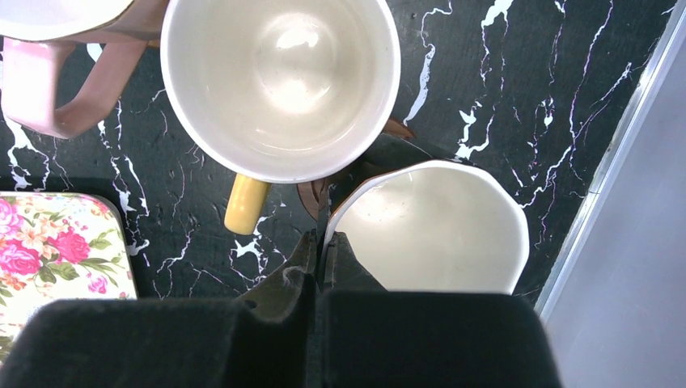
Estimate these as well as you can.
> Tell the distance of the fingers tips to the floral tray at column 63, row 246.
21.8 cm
